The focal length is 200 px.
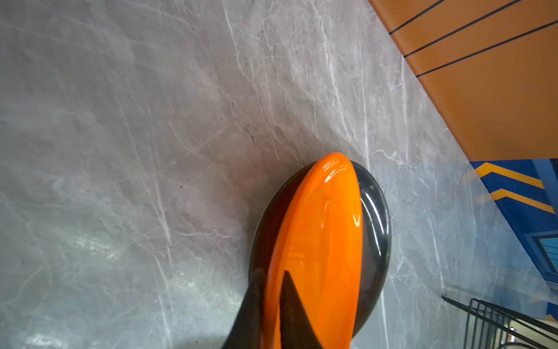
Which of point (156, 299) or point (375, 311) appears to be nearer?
point (156, 299)

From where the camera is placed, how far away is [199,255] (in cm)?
13.8

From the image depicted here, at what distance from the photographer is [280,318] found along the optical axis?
72 mm

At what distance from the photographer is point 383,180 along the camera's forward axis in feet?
0.734

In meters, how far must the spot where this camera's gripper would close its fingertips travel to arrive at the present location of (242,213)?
0.065

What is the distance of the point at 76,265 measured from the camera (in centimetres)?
11.0

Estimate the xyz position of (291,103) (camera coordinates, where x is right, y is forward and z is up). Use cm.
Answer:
(1.7, 17.0, 5.5)

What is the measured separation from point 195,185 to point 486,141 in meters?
0.432

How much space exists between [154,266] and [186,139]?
80mm

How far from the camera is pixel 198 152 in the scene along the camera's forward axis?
5.40 inches

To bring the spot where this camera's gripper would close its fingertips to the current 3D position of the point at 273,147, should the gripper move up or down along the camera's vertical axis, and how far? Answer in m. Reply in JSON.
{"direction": "up", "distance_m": 0.070}

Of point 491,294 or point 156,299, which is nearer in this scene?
point 156,299

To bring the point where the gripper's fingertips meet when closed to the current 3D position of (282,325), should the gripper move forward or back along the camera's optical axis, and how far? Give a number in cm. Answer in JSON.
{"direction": "back", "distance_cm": 2.6}

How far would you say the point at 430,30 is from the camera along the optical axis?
23.0 cm

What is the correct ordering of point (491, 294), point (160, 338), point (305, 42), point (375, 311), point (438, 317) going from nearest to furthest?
point (160, 338) → point (305, 42) → point (375, 311) → point (438, 317) → point (491, 294)

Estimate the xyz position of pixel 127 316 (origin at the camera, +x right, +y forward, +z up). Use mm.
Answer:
(-89, 120, -84)

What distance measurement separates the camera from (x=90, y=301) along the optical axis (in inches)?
4.43

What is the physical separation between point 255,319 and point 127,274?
0.331 feet

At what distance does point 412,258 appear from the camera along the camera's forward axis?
25.0cm

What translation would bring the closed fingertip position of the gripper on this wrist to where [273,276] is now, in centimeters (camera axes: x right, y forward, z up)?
(0.1, -1.7, 1.2)

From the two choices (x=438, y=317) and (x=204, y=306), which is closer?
(x=204, y=306)

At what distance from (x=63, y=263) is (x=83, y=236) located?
0.015 m

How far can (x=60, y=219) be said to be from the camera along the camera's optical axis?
4.20 inches

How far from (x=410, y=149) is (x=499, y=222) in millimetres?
315

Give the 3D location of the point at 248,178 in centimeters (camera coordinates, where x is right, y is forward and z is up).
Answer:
(-1.9, 15.3, -0.5)

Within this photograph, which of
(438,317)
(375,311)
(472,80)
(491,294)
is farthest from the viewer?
(491,294)

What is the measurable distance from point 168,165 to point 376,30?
0.250m
